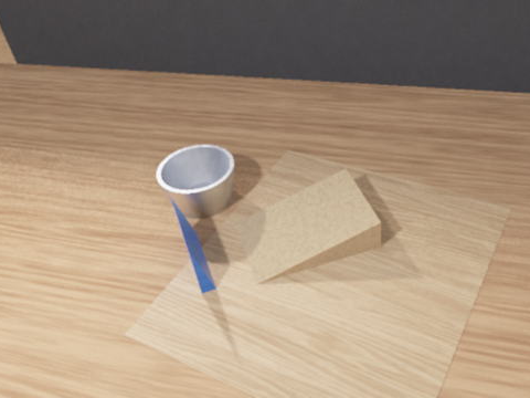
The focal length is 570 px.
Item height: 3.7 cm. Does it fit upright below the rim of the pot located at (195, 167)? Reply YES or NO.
YES
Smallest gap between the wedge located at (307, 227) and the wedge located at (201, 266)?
4.6 cm
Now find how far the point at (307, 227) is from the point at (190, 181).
20.5 cm
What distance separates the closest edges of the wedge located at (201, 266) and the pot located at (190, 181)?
2.1 cm
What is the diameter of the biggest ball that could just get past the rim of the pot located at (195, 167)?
9.3 cm
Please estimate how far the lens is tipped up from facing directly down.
50°
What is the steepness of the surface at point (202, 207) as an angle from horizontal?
75°
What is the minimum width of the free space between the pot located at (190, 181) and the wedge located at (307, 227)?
3.1 cm
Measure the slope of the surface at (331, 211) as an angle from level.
15°
